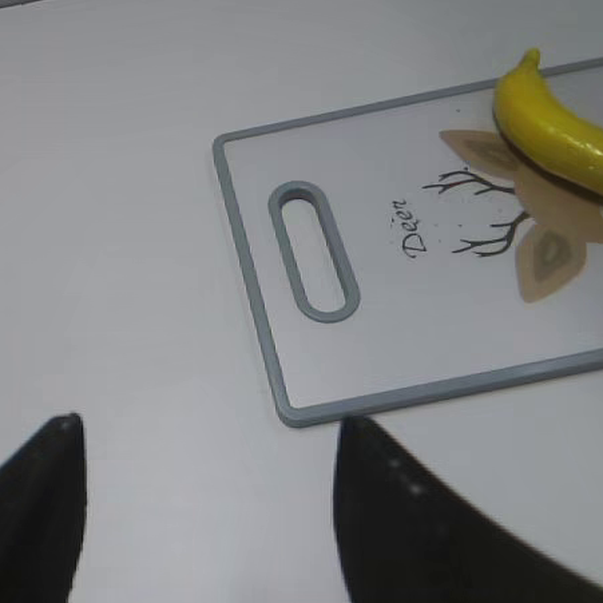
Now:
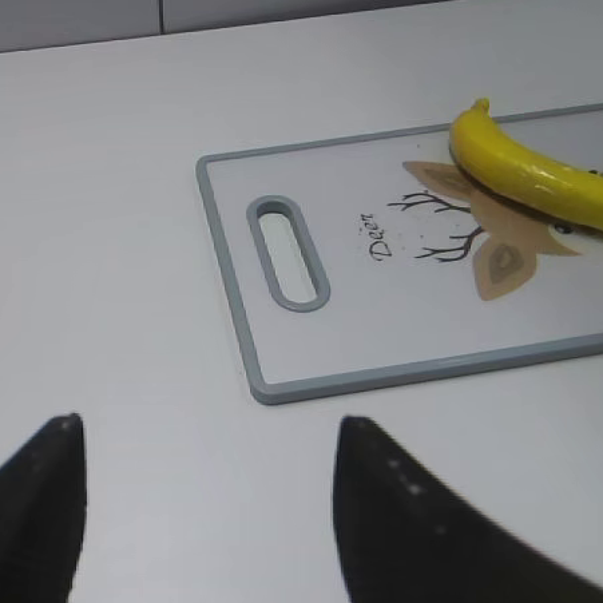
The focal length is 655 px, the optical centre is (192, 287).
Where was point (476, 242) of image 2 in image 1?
[520, 231]
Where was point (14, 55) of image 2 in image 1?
[11, 13]
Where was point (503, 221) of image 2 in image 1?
[550, 203]
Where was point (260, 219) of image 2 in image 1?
[282, 210]
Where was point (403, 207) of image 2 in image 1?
[439, 190]
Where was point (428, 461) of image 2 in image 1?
[462, 489]
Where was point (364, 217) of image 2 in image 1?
[396, 204]
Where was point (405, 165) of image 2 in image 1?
[443, 135]
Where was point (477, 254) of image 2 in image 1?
[521, 246]
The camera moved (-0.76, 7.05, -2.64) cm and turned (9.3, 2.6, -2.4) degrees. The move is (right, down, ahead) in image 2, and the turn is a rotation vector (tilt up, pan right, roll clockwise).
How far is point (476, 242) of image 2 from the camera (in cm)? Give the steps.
Same point in image 1: (520, 231)
Lens distortion: small
With the camera's turn undone = (520, 231) rotated by (-9.3, -2.6, 2.4) degrees = (484, 351)
Disparity in y = 351 - 242 = 109 px
Pixels from centre = 351 - 287 = 64 px
Depth = (focal length × move down - pixels from centre × move ahead) / disparity = (655 × 7.05 - 64 × (-2.64)) / 109 = (4617.75 - (-168.96)) / 109 = 4786.71 / 109 = 43.9 cm
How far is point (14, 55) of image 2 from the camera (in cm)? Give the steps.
Same point in image 1: (11, 13)
Lens distortion: small
With the camera's turn undone = (11, 13) rotated by (-9.3, -2.6, 2.4) degrees = (-2, 121)
Disparity in y = 121 - 55 = 66 px
Pixels from centre = 121 - 287 = -166 px
Depth = (focal length × move down - pixels from centre × move ahead) / disparity = (655 × 7.05 - (-166) × (-2.64)) / 66 = (4617.75 - 438.24) / 66 = 4179.51 / 66 = 63.3 cm
